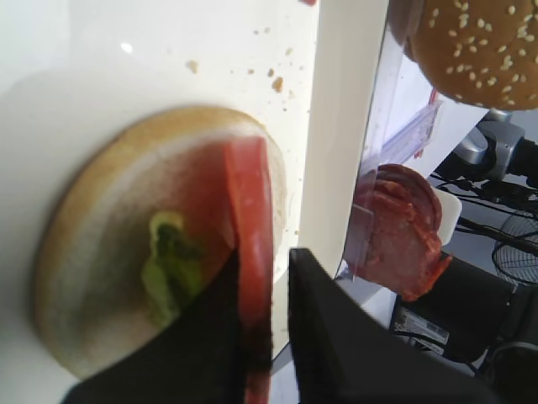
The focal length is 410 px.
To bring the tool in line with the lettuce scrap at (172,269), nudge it left.
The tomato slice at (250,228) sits 30 millimeters from the gripper's fingertips.
